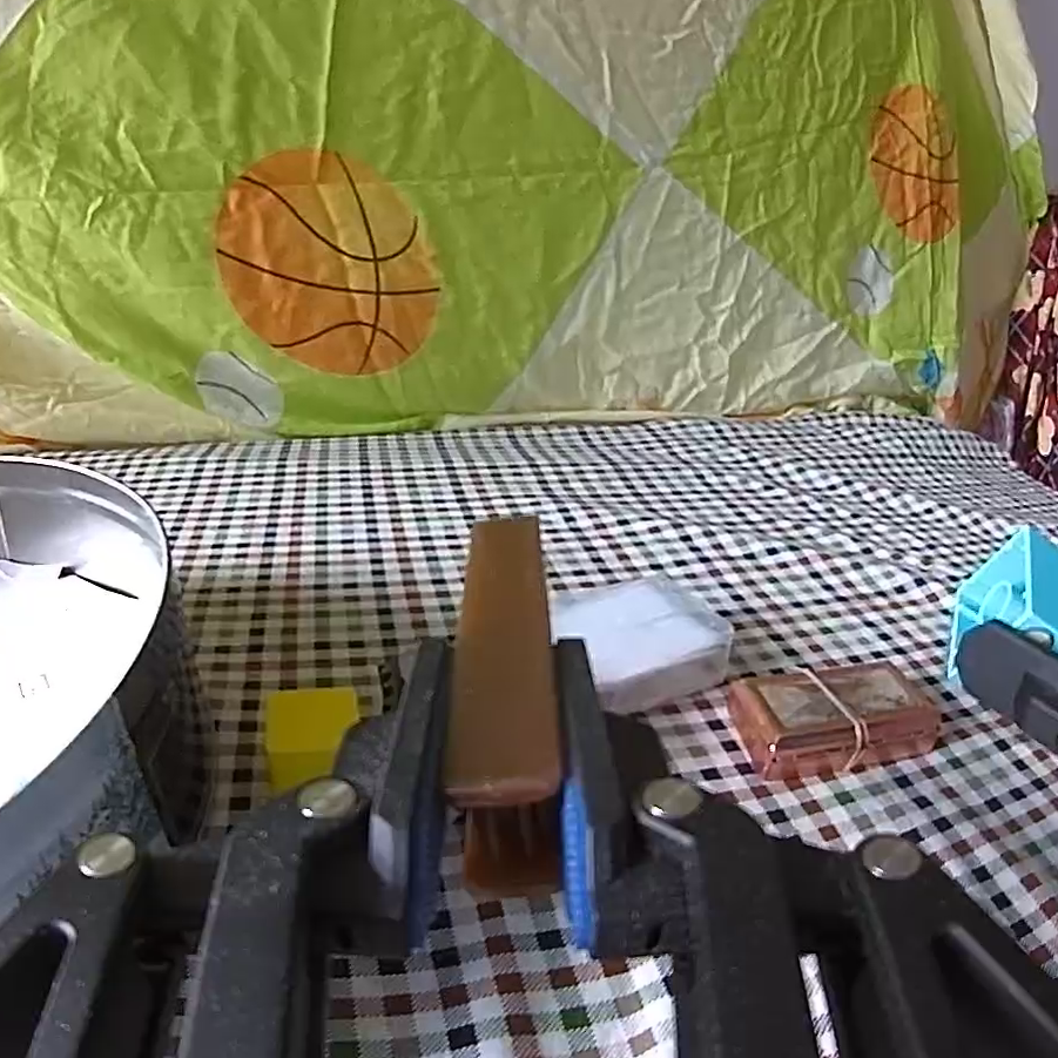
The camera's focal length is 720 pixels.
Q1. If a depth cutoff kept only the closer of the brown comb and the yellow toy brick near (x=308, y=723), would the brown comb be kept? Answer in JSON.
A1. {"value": "yes"}

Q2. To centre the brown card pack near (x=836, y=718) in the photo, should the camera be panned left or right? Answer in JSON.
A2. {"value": "right"}

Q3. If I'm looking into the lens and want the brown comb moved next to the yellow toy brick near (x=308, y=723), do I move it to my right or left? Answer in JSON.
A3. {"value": "right"}

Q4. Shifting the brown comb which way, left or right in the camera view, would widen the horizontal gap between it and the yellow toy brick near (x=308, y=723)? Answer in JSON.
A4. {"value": "right"}

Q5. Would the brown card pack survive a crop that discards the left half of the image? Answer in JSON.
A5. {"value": "yes"}

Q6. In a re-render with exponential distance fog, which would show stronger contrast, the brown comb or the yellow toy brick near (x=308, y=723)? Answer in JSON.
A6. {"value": "the brown comb"}

